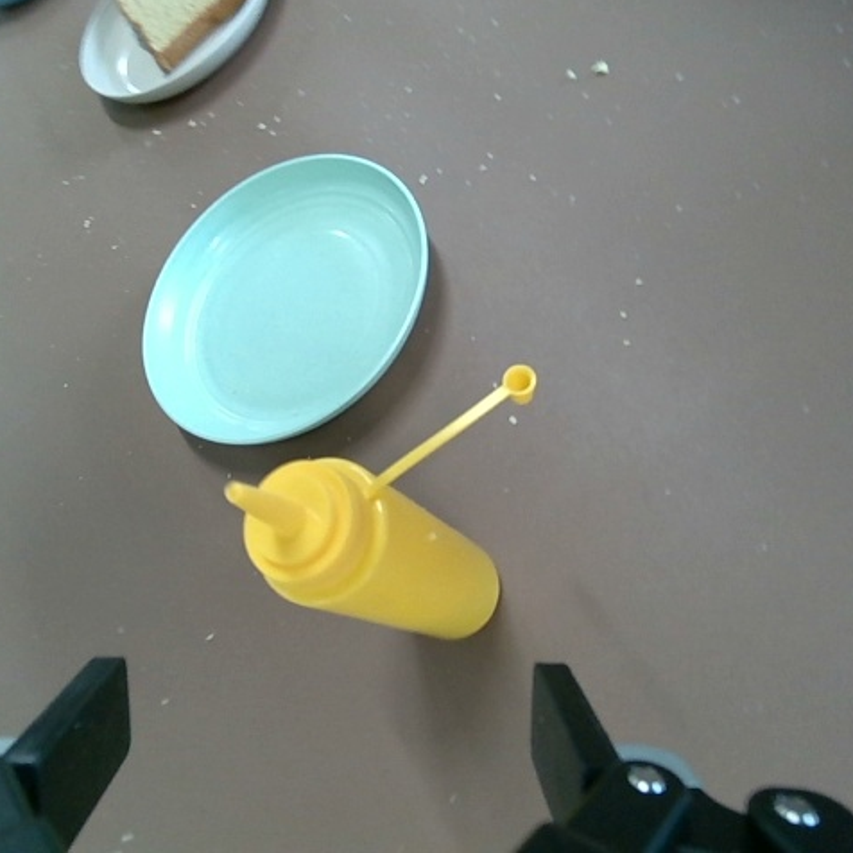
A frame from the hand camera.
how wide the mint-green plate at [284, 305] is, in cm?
~19.5 centimeters
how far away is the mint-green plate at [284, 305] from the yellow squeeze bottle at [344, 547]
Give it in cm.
~27.1 centimeters
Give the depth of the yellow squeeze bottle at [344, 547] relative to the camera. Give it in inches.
~7.8 inches
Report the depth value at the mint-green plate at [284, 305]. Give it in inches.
~17.3 inches
